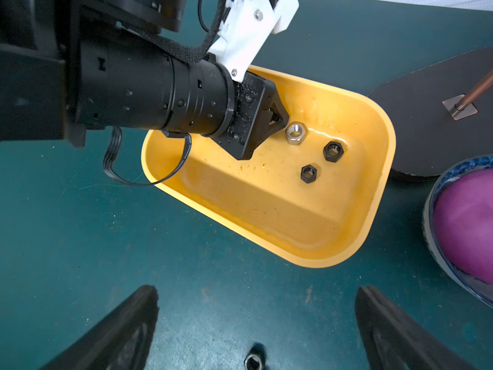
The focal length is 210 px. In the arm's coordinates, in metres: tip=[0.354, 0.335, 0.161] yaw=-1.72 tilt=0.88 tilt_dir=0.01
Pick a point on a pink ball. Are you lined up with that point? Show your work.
Pink ball: pixel (487, 211)
Where the gripper would land, going straight down: (276, 285)
Offset right in the picture: about 0.159 m
Offset up in the picture: about 0.051 m
Picture right, in the arm's axes = (cos(yaw), sin(yaw)) = (cos(-1.72), sin(-1.72)) = (-0.149, -0.989)
Picture up, in the arm's axes = (-sin(yaw), cos(yaw)) = (0.989, -0.149)
Move = offset right * picture right + offset up * picture up = 0.159 * (-0.149, -0.989) + 0.051 * (0.989, -0.149) = (0.027, -0.165) m
Target = tip + move = (0.354, 0.335) + (0.027, -0.165) = (0.381, 0.170) m
Length of the move = sqrt(0.027^2 + (-0.165)^2) = 0.167 m
Lined up (within 0.02 m)? 0.167 >= 0.02, so no
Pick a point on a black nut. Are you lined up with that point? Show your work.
Black nut: pixel (333, 150)
Where the gripper would land, going straight down: (276, 285)
Offset right in the picture: about 0.076 m
Offset up in the picture: about 0.143 m
Picture right, in the arm's axes = (cos(yaw), sin(yaw)) = (cos(-1.72), sin(-1.72)) = (-0.149, -0.989)
Picture up, in the arm's axes = (-sin(yaw), cos(yaw)) = (0.989, -0.149)
Move = offset right * picture right + offset up * picture up = 0.076 * (-0.149, -0.989) + 0.143 * (0.989, -0.149) = (0.130, -0.096) m
Target = tip + move = (0.354, 0.335) + (0.130, -0.096) = (0.484, 0.239) m
Length of the move = sqrt(0.130^2 + (-0.096)^2) = 0.162 m
Lined up (within 0.02 m)? 0.162 >= 0.02, so no
